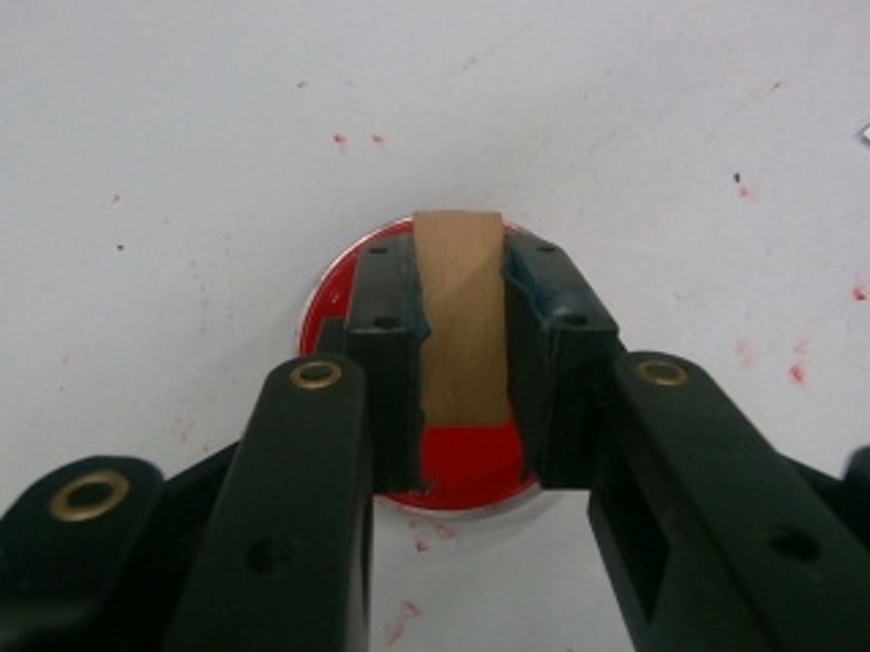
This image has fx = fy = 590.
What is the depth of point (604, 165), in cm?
17.6
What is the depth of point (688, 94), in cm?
17.9
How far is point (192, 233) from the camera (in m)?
0.179
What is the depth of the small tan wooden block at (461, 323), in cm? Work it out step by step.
True span ≈ 3.9 cm
Opposite edges: (458, 210), (465, 423)
Span in pixels = √((465 − 458)² + (423 − 210)²) = 213 px
Depth = focal length × true span ÷ span in pixels = 590 × 3.9 ÷ 213 = 10.8 cm
